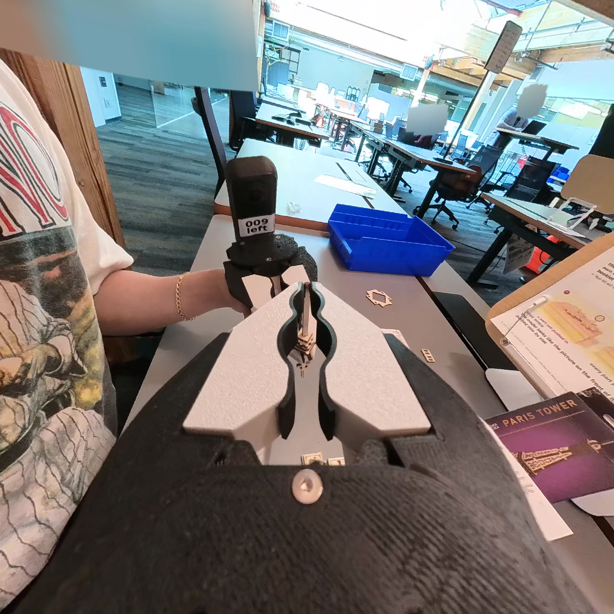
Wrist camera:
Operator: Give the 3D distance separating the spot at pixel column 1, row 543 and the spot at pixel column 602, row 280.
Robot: 70.7 cm
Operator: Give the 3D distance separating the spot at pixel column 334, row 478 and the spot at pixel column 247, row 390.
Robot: 3.3 cm
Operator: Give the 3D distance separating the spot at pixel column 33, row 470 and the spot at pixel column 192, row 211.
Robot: 255.2 cm
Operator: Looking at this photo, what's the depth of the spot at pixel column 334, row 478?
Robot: 5.1 cm
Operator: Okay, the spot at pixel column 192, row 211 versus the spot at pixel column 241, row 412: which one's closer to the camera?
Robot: the spot at pixel column 241, row 412
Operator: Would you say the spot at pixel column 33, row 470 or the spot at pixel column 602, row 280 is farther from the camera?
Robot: the spot at pixel column 602, row 280
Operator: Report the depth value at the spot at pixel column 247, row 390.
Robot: 7.3 cm
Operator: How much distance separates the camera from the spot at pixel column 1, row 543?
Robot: 20.7 cm
